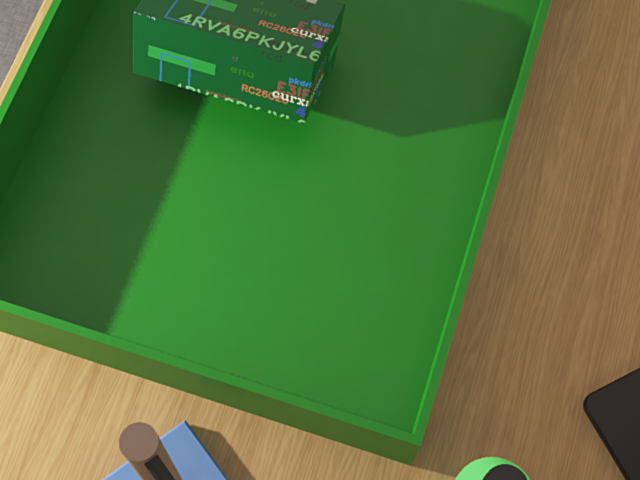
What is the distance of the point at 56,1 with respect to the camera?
93.5 cm

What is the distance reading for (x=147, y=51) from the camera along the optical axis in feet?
3.055

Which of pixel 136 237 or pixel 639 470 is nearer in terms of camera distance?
pixel 639 470

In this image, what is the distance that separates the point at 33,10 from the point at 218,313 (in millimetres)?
1371

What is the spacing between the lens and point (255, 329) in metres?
0.903

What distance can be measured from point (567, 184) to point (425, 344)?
0.638 ft

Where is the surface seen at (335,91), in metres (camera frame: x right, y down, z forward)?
(0.014, -0.132, 0.989)

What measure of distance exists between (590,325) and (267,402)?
0.919 feet

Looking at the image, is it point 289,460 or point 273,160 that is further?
point 273,160

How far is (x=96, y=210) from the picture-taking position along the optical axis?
0.941 meters

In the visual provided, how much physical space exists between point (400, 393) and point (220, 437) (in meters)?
0.147

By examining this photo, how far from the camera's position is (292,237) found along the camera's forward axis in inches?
36.79

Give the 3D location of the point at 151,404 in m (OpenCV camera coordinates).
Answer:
(-0.134, 0.131, 0.881)

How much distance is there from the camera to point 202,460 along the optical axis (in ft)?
2.790

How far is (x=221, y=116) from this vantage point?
977 mm

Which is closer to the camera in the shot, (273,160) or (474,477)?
(474,477)

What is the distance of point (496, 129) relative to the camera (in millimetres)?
977
